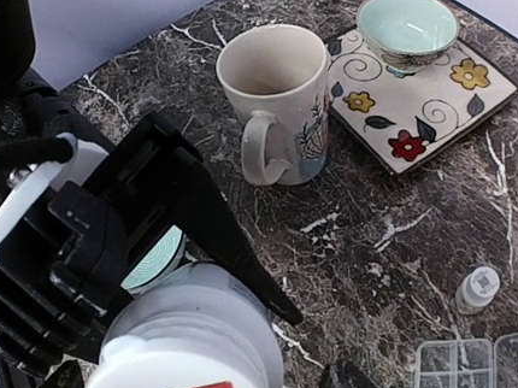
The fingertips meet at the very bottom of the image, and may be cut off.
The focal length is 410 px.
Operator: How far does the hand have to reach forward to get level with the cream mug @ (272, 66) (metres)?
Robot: 0.308 metres.
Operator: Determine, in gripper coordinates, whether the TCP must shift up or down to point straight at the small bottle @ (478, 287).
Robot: Down.
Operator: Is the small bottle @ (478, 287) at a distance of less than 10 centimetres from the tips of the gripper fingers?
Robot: Nope.
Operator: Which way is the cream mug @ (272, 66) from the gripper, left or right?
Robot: Right.
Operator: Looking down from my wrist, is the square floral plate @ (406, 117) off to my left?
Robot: Nope.
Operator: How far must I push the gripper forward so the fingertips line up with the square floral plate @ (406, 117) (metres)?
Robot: 0.331 metres.
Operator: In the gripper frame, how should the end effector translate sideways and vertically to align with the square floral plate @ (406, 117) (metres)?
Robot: Right: 0.216 metres, down: 0.034 metres.
